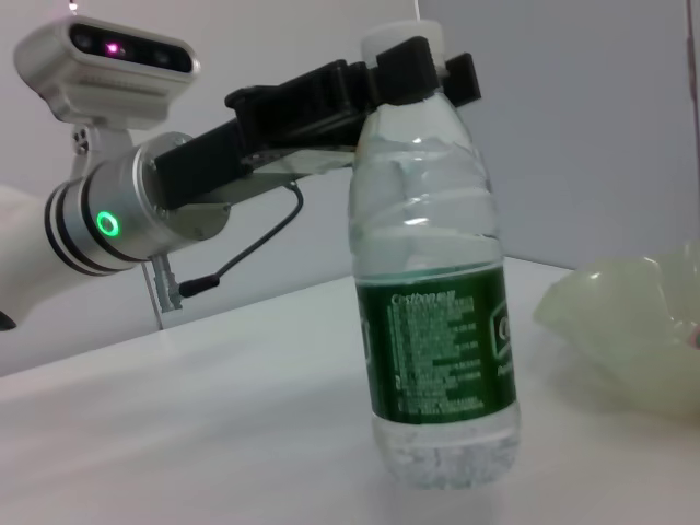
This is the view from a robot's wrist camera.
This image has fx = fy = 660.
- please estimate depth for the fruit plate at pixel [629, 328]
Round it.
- 49 centimetres
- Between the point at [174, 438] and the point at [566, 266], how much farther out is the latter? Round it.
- 23 centimetres
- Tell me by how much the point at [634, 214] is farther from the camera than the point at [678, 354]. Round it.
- 27 centimetres
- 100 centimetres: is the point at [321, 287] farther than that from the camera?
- no
